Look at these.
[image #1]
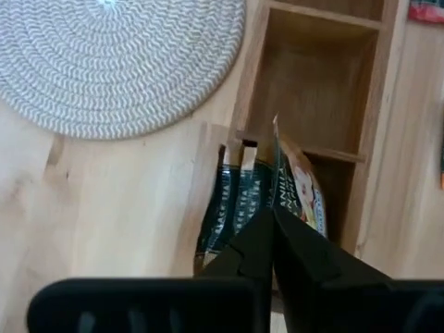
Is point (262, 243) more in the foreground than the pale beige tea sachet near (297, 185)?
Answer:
yes
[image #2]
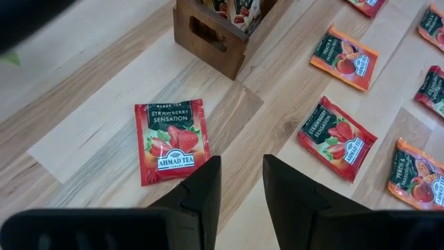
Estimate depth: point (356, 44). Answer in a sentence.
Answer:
The distance between the lens and point (356, 44) is 27.8 cm.
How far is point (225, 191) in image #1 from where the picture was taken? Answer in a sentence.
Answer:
The distance from the camera to point (225, 191) in image #1 is 14.3 cm.
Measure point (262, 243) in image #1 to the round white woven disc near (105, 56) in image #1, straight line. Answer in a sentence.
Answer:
The estimated distance from the round white woven disc near (105, 56) in image #1 to point (262, 243) in image #1 is 19.5 cm.
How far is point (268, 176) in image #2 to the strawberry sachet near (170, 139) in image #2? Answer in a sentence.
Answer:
The distance of point (268, 176) in image #2 from the strawberry sachet near (170, 139) in image #2 is about 13.3 cm.
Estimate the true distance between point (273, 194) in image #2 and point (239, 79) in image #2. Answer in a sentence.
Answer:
Taking depth into account, point (273, 194) in image #2 and point (239, 79) in image #2 are 17.1 cm apart.
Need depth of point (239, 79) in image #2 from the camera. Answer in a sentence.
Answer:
The range from the camera to point (239, 79) in image #2 is 24.2 cm.
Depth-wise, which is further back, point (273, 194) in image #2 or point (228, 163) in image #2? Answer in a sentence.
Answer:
Of point (273, 194) in image #2 and point (228, 163) in image #2, the camera is farther from point (228, 163) in image #2.
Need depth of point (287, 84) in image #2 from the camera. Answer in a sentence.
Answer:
Measured from the camera, point (287, 84) in image #2 is 25.0 cm away.
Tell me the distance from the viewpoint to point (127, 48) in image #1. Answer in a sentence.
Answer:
Point (127, 48) in image #1 appears at a camera distance of 21.6 cm.
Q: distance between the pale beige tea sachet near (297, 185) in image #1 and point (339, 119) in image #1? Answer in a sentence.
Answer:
The distance separating the pale beige tea sachet near (297, 185) in image #1 and point (339, 119) in image #1 is roughly 8.6 cm.
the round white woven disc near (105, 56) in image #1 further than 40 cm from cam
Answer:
no
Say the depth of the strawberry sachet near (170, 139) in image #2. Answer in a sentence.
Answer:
The strawberry sachet near (170, 139) in image #2 lies at roughly 20.8 cm from the camera.
